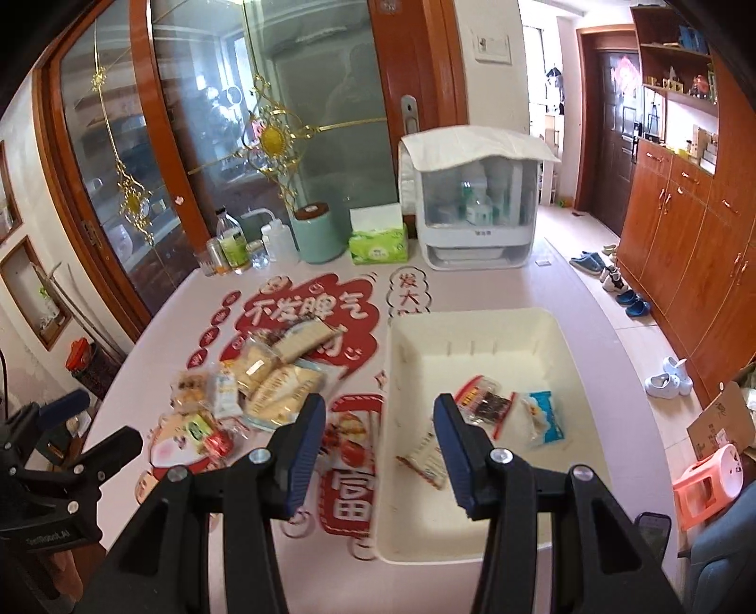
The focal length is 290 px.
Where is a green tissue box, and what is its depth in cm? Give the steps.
Location: (368, 246)
Edges: (349, 246), (407, 243)
Apparent size = sqrt((407 - 349)**2 + (246 - 243)**2) = 58 px
Physical size ~ 13.3 cm
Distance from the camera = focal length * physical size / apparent size = 290 * 13.3 / 58 = 66.5 cm
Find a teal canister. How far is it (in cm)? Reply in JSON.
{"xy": [321, 242], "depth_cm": 67.8}
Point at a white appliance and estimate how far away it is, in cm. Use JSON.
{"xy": [468, 182], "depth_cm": 48.4}
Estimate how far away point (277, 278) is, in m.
0.70
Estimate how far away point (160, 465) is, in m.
0.35
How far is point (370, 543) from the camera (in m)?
0.27
